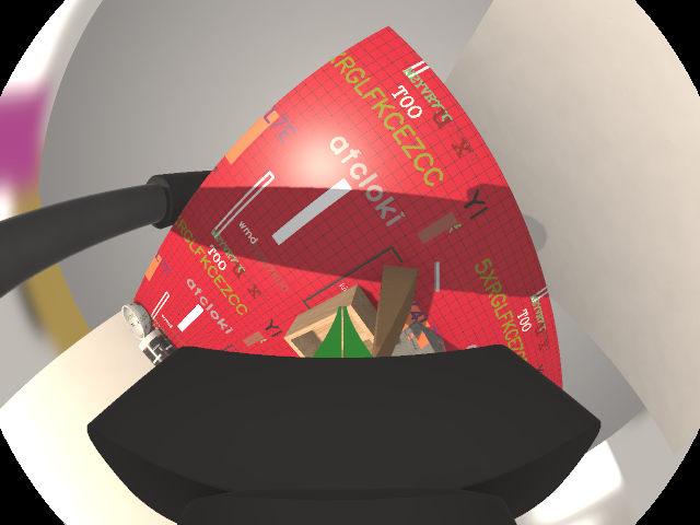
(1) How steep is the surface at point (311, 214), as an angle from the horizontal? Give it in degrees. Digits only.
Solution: 0
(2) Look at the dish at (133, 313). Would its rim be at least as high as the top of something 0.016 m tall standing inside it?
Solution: yes
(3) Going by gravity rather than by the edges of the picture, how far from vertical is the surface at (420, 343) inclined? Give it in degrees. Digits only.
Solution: 32
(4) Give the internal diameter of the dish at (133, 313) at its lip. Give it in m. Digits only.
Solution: 0.087
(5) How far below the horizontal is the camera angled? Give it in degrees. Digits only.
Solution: 68
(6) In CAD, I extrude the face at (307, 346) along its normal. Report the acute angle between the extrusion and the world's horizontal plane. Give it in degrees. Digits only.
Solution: 0
